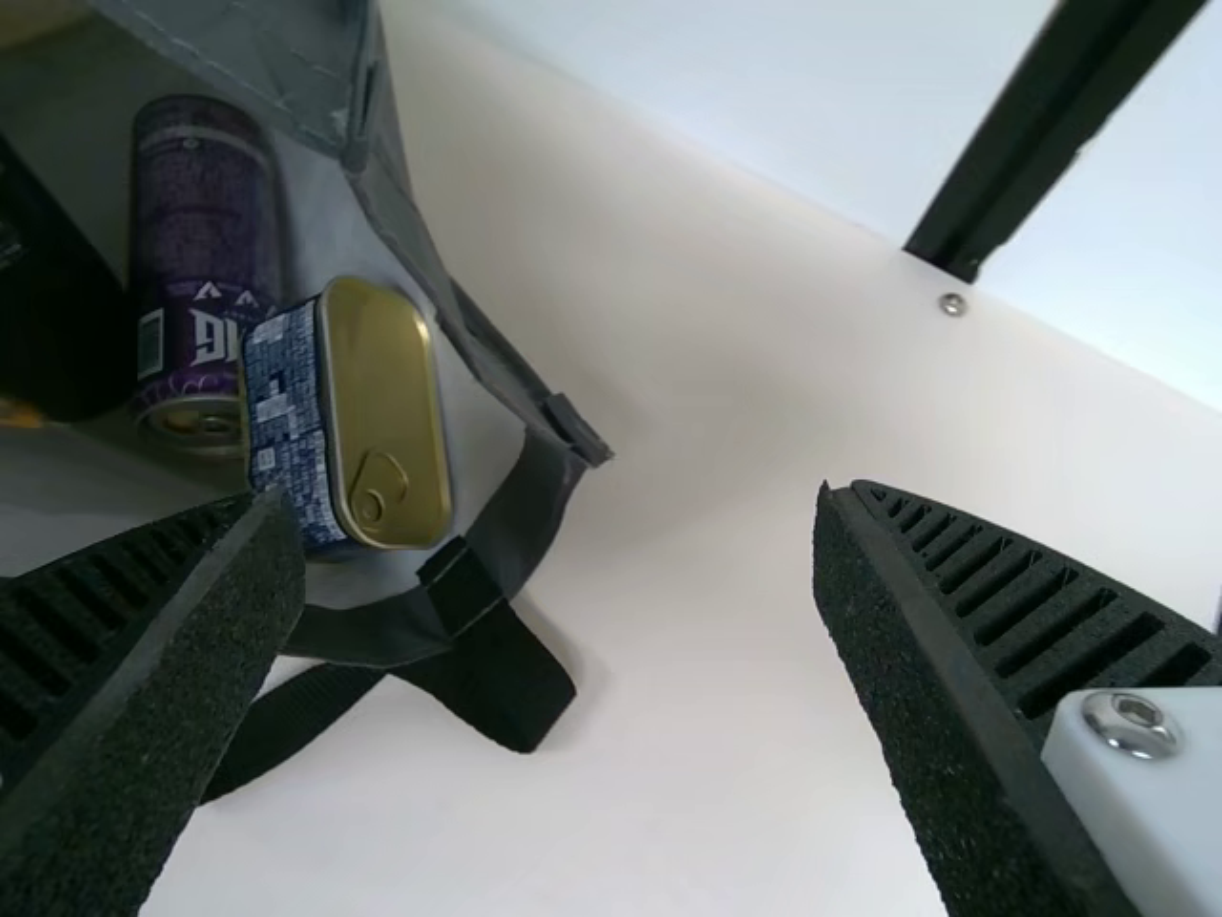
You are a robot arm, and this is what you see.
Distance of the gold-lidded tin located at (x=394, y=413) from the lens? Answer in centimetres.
Roughly 28.3 cm

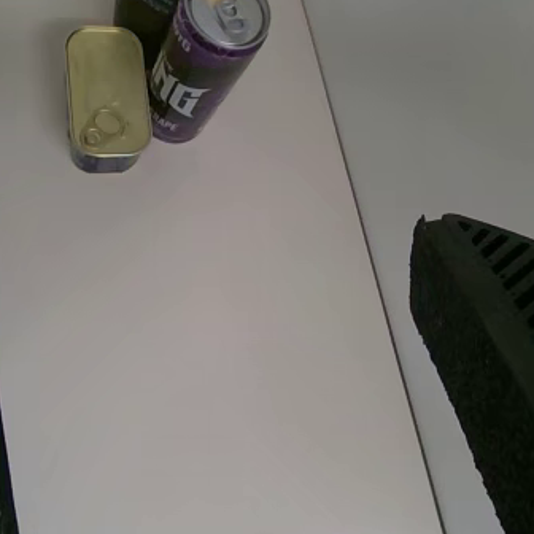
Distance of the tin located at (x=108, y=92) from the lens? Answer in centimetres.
Roughly 44.4 cm

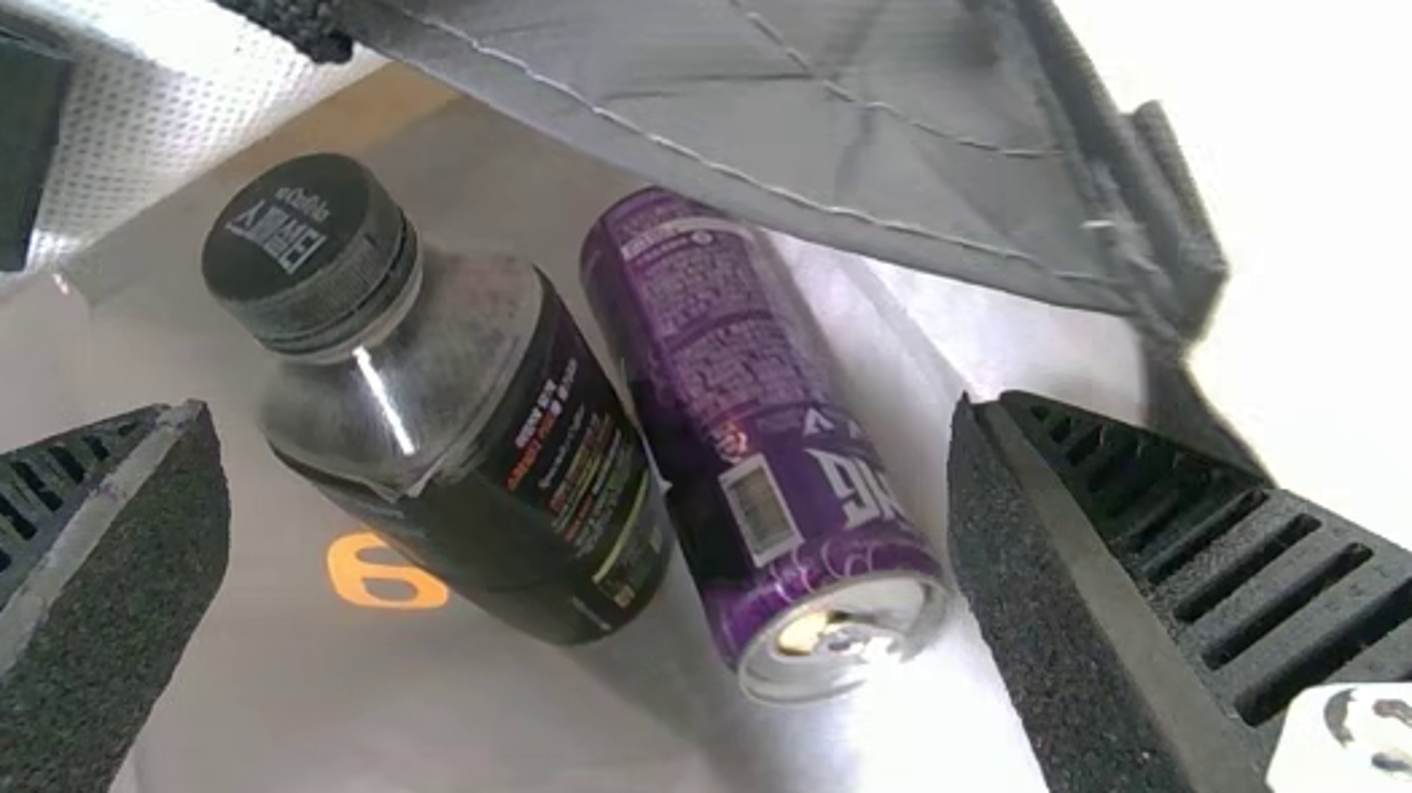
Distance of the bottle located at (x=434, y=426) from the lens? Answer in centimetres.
Roughly 23.1 cm

